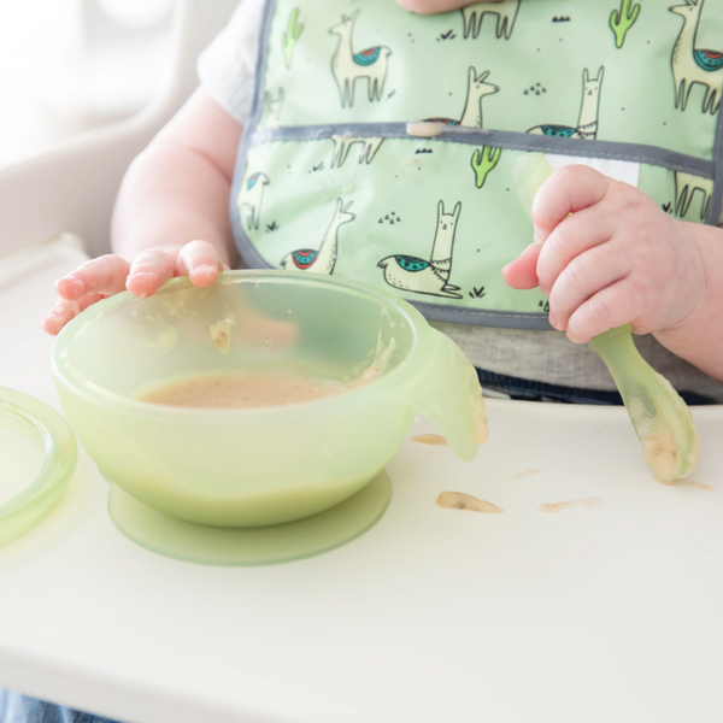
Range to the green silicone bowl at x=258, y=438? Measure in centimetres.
around 40.4 cm
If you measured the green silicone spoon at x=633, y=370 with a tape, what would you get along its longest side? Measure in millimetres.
around 134 mm
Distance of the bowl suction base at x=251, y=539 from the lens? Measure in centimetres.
around 43.4 cm
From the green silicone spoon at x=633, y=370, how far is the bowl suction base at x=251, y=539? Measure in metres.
around 0.158 m
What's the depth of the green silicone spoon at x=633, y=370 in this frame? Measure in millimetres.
around 485 mm
